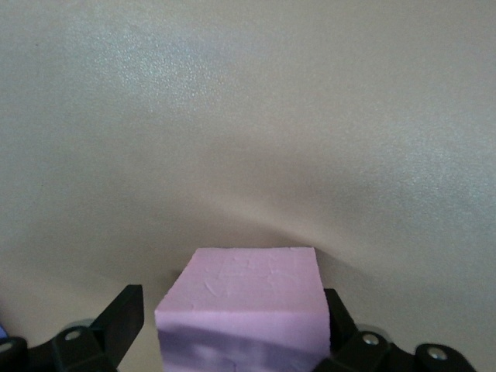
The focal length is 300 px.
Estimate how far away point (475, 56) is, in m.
0.135
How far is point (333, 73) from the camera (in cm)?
14.2
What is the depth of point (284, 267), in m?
0.135
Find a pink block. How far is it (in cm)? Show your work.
Pixel: (245, 309)
Opposite edges: (156, 310), (328, 310)
Apparent size = 328 - 156 = 172 px
Physical size ~ 6.1 cm
Distance = focal length * physical size / apparent size = 300 * 6.1 / 172 = 10.6 cm
